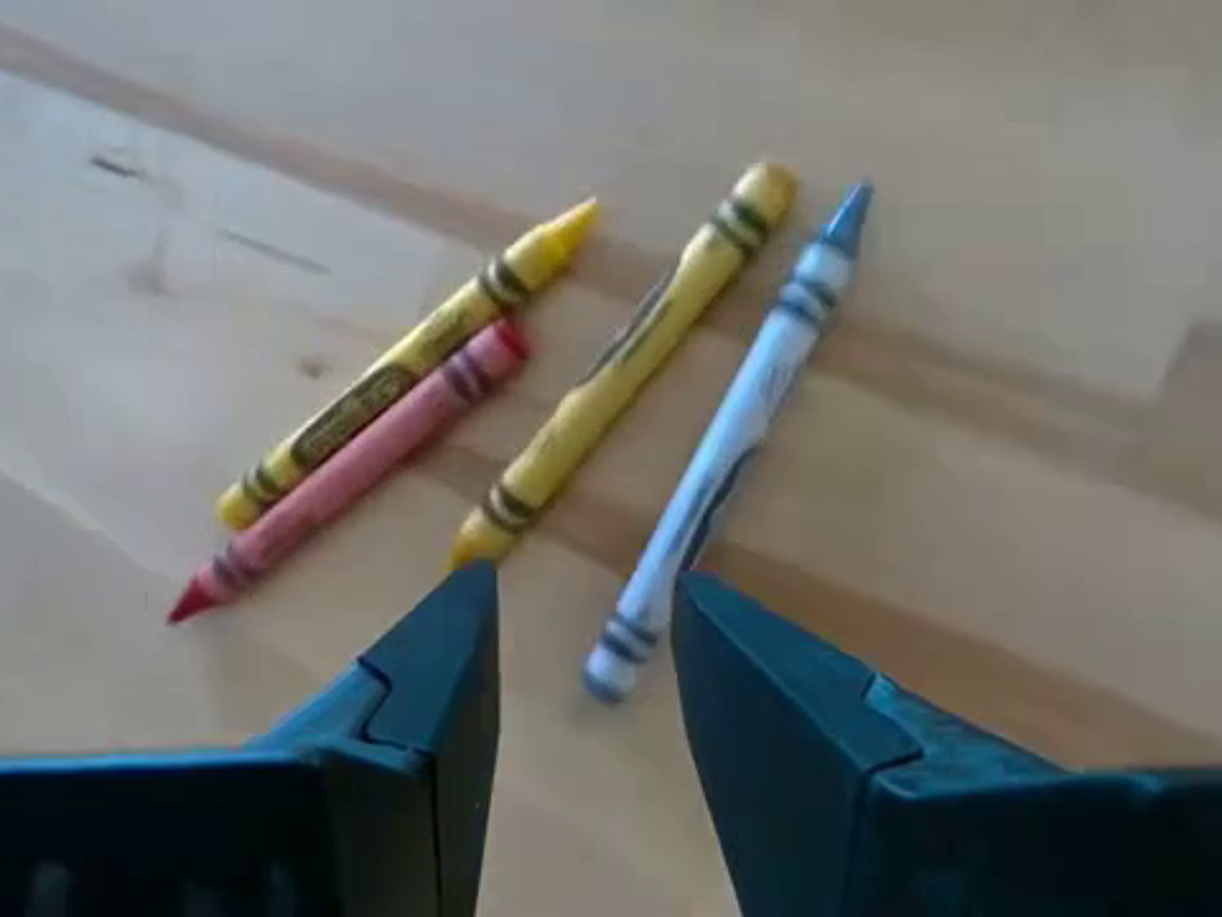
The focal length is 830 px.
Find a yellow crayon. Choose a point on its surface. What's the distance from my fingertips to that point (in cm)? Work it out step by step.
Where the fingertips would meet: at (609, 600), depth ≈ 10.9 cm
Yellow crayon: at (523, 268), depth ≈ 14.5 cm
Forward = object depth - fingertip depth = 14.5 - 10.9 = 3.6 cm
Right of the fingertips ≈ -1.2 cm
Down from the fingertips ≈ -5.2 cm
Total distance = √(forward² + right² + down²) = √(3.6² + (-1.2)² + (-5.2)²) = 6.4 cm
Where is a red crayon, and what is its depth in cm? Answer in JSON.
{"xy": [490, 357], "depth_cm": 14.6}
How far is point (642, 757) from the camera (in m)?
0.140
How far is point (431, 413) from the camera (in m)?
0.150
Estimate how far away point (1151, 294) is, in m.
0.119
